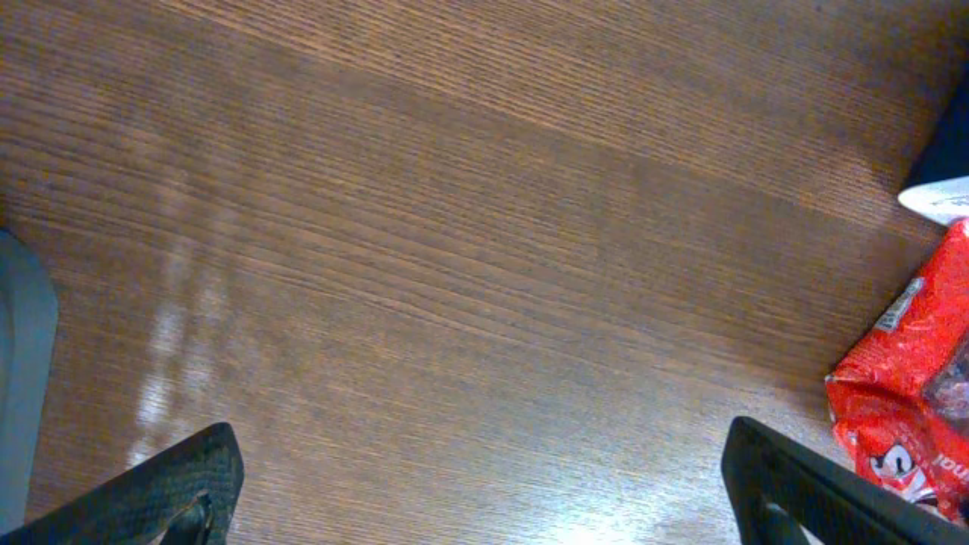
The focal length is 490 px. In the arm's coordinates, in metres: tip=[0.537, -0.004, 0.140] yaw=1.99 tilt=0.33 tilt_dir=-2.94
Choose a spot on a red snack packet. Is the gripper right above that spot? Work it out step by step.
Red snack packet: pixel (897, 380)
Where the gripper would land: (461, 302)
Gap right in the image ≈ 0.214 m
Gap up in the image ≈ -0.036 m
Image right, in the arm's axes = (cos(yaw), sin(yaw)) = (cos(1.99), sin(1.99)) = (-0.407, 0.913)
Image up, in the arm's axes = (-sin(yaw), cos(yaw)) = (-0.913, -0.407)
Move = gap right × image right + gap up × image up = 0.214 × (-0.407, 0.913) + (-0.036) × (-0.913, -0.407) = (-0.054, 0.210) m
Goal = tip + move = (0.537, -0.004) + (-0.054, 0.210) = (0.483, 0.206) m
Distance to move = √((-0.054)² + 0.210²) = 0.217 m
Lined up (within 0.02 m)? 0.217 ≥ 0.02, so no
